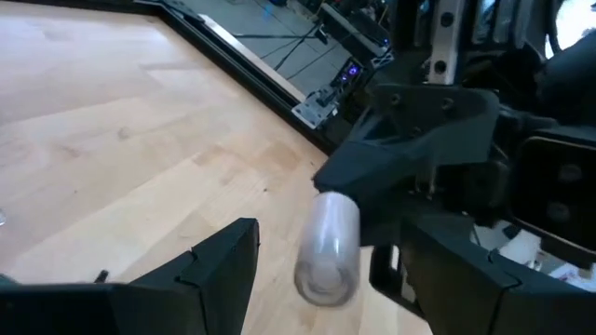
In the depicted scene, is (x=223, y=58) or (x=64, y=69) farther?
(x=223, y=58)

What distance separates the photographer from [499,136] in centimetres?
13.8

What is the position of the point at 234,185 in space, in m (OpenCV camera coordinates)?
(-0.070, 0.016, 0.320)

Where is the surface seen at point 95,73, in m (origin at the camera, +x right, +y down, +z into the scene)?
(-0.216, -0.102, 0.314)

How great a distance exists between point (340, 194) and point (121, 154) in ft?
0.758

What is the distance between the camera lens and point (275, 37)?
4.226 metres

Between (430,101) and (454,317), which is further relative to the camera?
(430,101)

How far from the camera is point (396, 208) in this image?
0.130 metres

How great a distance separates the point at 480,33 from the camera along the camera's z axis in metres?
0.131

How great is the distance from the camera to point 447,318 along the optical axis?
0.253ft

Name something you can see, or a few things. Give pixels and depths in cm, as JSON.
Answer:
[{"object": "small pale nail polish bottle", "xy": [328, 247], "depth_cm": 8.9}]

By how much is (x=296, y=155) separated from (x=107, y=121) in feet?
0.802

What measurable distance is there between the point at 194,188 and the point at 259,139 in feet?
0.512

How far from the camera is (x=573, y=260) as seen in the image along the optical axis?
12.9 cm

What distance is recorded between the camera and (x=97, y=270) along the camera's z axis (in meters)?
0.187

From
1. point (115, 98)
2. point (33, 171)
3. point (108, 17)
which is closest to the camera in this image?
point (33, 171)

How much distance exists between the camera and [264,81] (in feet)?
1.790

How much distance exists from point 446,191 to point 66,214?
0.773 ft
